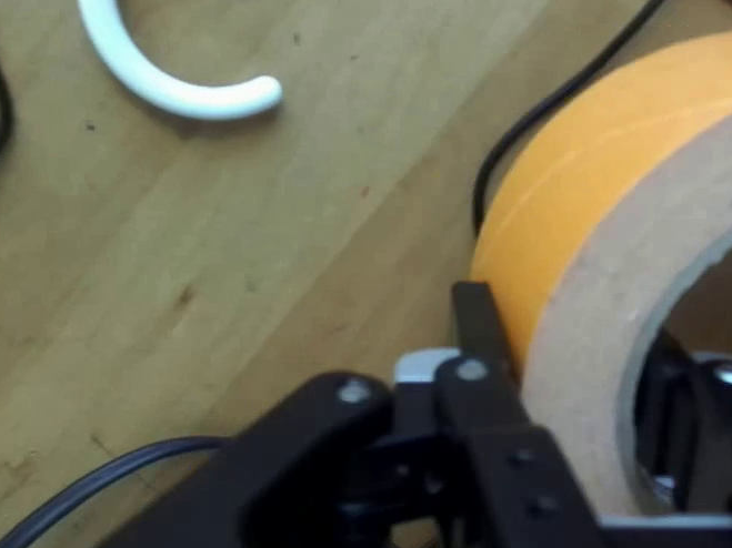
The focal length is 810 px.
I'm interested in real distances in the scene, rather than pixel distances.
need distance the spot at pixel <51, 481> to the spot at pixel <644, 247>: Estimated: 193 mm.
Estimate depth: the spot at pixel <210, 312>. 230 mm or so.
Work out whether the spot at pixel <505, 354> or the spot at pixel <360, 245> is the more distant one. That's the spot at pixel <360, 245>.
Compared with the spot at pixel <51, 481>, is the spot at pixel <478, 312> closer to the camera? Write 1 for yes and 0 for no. 1
